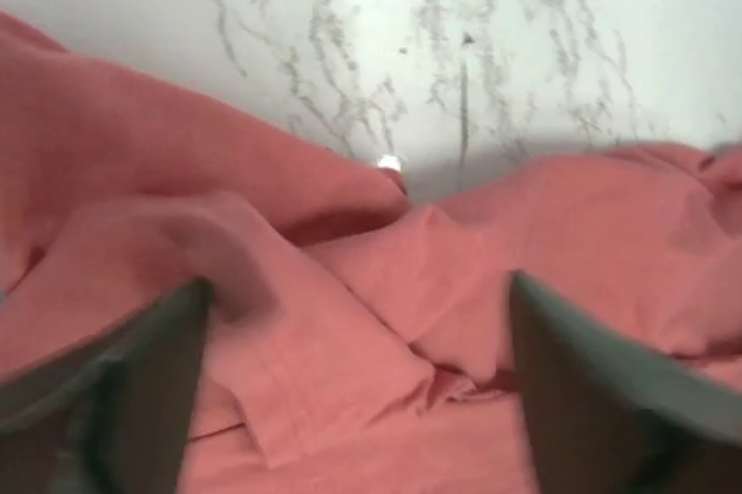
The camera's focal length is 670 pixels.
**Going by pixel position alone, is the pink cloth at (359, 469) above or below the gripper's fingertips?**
The pink cloth at (359, 469) appears below the gripper's fingertips in the photo.

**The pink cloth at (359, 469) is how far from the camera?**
That's 32 centimeters.

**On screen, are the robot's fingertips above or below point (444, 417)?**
The robot's fingertips appear above point (444, 417) in the camera image.

